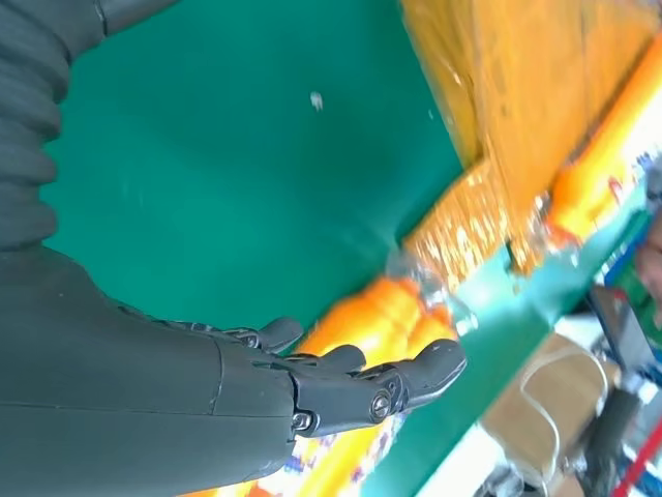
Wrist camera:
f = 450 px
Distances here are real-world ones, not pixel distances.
Q1. how far is it the point at column 566, row 367 to the point at column 415, row 87
A1. Approximately 60.9 cm

Q2. What's the camera's distance to the point at column 637, row 294?
A2. Approximately 244.4 cm

Q3. In this photo, does the point at column 132, row 174 lie less than 62 cm from the point the shot was taken from? (yes/no)
A3. Yes

Q4. Give me the range from the camera to the point at column 415, row 87.
A4. Approximately 35.0 cm

